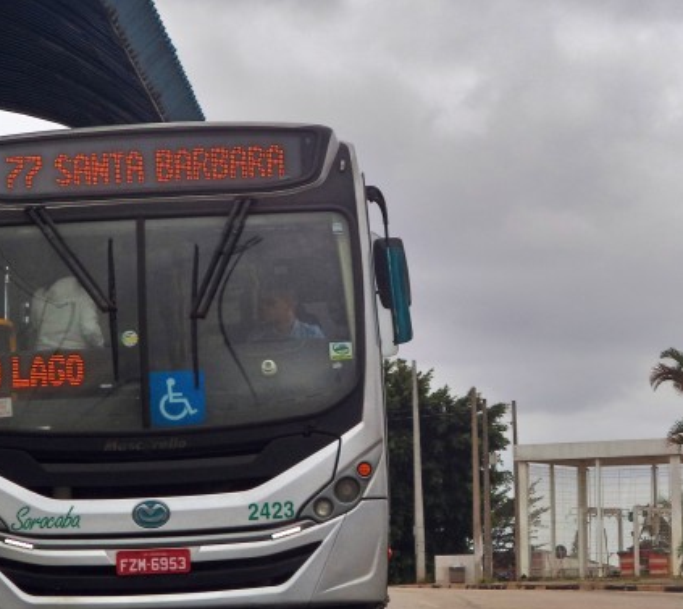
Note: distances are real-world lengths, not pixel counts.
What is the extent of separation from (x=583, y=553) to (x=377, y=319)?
43.0 meters

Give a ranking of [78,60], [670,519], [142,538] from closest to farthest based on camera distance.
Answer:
[142,538] → [78,60] → [670,519]

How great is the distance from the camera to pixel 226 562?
37.1 feet

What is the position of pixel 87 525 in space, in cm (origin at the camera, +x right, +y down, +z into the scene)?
(-154, 135, 1134)

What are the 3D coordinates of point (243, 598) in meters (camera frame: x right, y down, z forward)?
(-0.59, 1.77, 11.25)

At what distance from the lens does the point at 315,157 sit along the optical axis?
485 inches

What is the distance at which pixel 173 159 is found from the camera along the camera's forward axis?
487 inches

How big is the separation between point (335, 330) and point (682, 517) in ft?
136

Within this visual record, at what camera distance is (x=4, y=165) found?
1237cm

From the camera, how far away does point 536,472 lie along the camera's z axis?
55.8 metres

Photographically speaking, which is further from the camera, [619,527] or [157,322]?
[619,527]

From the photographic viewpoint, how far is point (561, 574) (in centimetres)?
5721

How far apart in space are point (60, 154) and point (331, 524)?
3.12 meters

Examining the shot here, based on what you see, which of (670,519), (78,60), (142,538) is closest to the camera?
(142,538)

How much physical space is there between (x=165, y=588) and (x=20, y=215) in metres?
2.66

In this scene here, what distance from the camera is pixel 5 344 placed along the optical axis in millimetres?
11860

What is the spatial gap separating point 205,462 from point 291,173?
2048 millimetres

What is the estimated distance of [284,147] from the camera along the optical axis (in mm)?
12377

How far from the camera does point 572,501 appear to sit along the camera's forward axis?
57467mm

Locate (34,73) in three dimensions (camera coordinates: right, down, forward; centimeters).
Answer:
(-309, -232, 1880)

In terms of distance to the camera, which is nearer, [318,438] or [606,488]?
[318,438]

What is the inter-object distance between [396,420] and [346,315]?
64.6 meters

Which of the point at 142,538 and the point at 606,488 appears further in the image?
the point at 606,488
